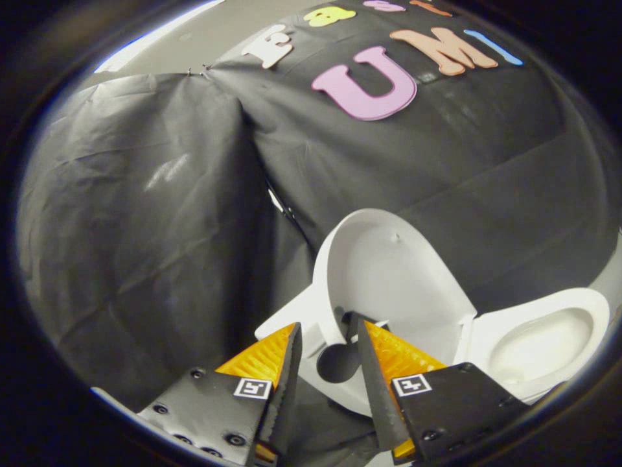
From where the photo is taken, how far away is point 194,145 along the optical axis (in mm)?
501

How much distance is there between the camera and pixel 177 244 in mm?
401

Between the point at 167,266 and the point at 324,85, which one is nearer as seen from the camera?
the point at 167,266

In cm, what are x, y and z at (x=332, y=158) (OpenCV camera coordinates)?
(6.3, -27.0, 62.7)

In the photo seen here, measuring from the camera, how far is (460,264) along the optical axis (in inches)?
21.60

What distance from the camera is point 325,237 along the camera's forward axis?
71.9 centimetres

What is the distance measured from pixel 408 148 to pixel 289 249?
1.685ft

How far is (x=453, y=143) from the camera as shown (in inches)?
18.03

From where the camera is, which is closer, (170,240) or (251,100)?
(170,240)

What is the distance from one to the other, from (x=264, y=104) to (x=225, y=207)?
0.492 m

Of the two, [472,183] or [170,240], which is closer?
[170,240]

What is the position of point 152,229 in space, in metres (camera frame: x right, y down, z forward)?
(-0.358, -0.014, 0.380)

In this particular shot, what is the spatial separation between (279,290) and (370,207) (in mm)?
396

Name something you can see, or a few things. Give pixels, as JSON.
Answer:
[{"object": "white toilet lid", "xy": [392, 272]}]

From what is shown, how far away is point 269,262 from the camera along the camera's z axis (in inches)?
24.19

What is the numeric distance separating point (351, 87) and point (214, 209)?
58.5cm

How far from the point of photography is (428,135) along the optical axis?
1.585ft

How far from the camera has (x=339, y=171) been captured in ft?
2.074
